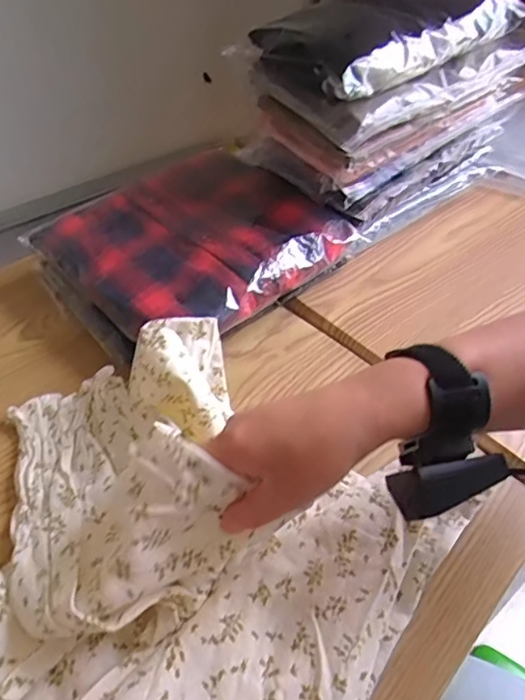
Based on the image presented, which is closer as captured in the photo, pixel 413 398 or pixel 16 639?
pixel 413 398

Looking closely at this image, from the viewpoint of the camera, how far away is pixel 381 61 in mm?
502

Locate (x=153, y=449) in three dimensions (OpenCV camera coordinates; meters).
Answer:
(-0.066, 0.060, 0.326)

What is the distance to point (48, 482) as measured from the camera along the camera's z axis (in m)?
0.415

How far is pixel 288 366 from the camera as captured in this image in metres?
0.528

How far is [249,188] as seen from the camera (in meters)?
0.621

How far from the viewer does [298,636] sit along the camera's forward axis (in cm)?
34.2

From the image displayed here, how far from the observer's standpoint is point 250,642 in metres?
0.336

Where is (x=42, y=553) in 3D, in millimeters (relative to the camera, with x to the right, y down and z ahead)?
(-146, 134, 358)

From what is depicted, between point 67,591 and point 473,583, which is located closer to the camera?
point 67,591

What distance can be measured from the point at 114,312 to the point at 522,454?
381 mm

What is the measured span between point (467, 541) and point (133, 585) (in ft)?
0.799

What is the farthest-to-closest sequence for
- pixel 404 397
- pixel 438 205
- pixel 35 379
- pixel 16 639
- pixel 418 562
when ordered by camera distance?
1. pixel 438 205
2. pixel 35 379
3. pixel 418 562
4. pixel 16 639
5. pixel 404 397

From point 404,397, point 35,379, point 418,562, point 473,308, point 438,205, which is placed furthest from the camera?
point 438,205

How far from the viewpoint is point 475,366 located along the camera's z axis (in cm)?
31.5

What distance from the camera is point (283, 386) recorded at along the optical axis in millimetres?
505

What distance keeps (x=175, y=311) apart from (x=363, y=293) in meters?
0.221

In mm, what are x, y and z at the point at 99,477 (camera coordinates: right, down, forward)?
(-122, 95, 405)

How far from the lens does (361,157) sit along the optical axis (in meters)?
0.546

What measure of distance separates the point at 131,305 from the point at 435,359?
11.13 inches

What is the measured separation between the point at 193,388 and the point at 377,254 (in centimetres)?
33.8

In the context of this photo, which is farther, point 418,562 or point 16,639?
point 418,562

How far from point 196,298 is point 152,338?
81mm
